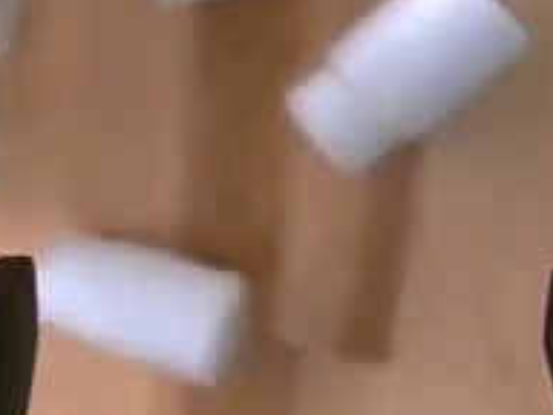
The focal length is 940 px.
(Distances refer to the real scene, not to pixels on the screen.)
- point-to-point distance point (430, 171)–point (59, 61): 144 millimetres
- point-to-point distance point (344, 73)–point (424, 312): 97 millimetres
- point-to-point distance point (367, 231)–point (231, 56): 79 millimetres
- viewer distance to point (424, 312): 338 millimetres
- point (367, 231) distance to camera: 336 millimetres
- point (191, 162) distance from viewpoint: 346 millimetres
